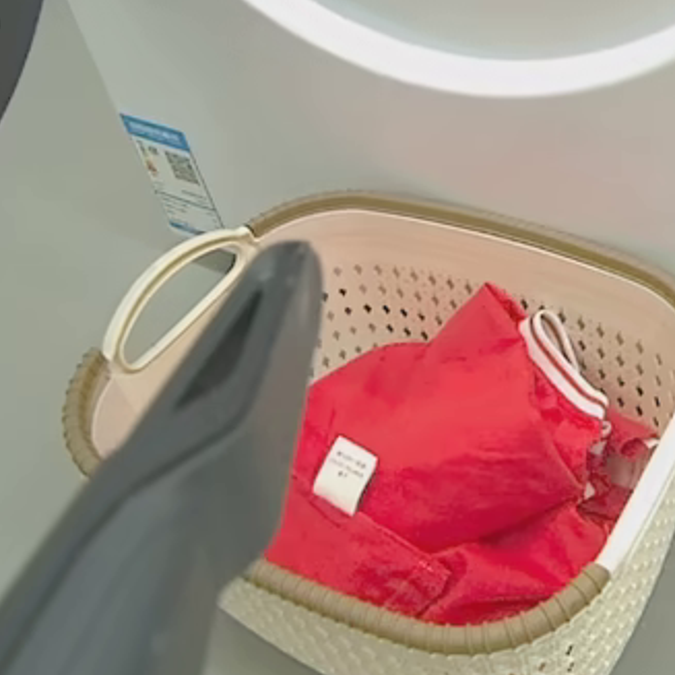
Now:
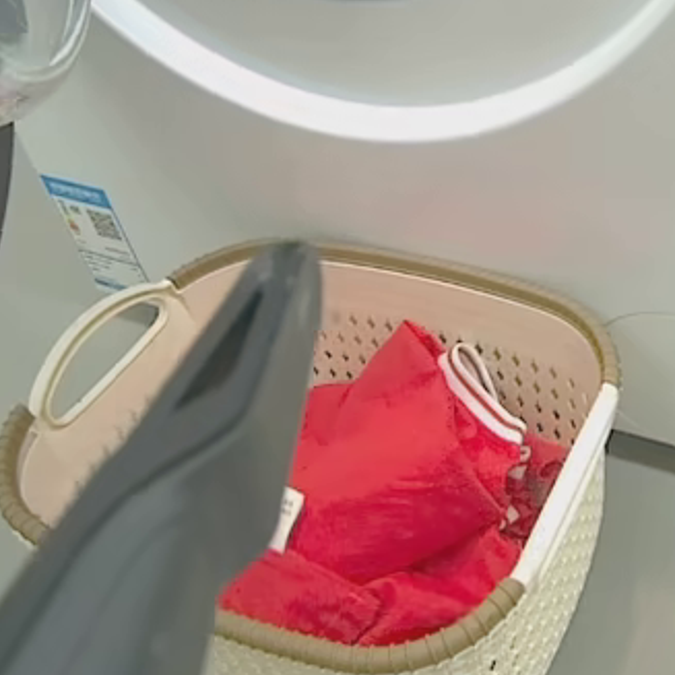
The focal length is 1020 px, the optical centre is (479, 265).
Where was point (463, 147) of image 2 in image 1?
[561, 104]
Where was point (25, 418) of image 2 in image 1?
[98, 361]
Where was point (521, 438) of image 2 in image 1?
[602, 413]
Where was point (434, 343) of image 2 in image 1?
[516, 308]
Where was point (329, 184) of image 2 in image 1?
[415, 138]
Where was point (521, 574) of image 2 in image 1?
[606, 561]
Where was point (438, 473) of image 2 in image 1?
[517, 444]
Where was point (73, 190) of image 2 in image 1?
[151, 131]
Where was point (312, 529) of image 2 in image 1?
[384, 492]
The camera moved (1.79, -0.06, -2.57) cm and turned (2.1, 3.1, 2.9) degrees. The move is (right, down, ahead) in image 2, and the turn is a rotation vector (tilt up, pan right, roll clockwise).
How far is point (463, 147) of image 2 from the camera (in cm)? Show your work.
Same point in image 1: (561, 104)
Lens distortion: small
Without the rotation = (561, 104) rotated by (-2.1, -3.1, -2.9) degrees = (498, 140)
Shift in x = 498 - 463 = 35 px
Pixels from centre = 498 - 479 = 19 px
Depth = (focal length * move right - pixels from centre * move ahead) / shift = (1020 * 1.79 - 19 * (-2.57)) / 35 = (1825.8 - (-48.83)) / 35 = 1874.63 / 35 = 53.6 cm
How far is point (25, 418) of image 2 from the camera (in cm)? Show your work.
Same point in image 1: (98, 361)
Lens distortion: small
Without the rotation = (98, 361) rotated by (-2.1, -3.1, -2.9) degrees = (38, 423)
Shift in x = 38 - 25 = 13 px
Pixels from centre = 38 - 479 = -441 px
Depth = (focal length * move right - pixels from centre * move ahead) / shift = (1020 * 1.79 - (-441) * (-2.57)) / 13 = (1825.8 - 1133.37) / 13 = 692.43 / 13 = 53.3 cm
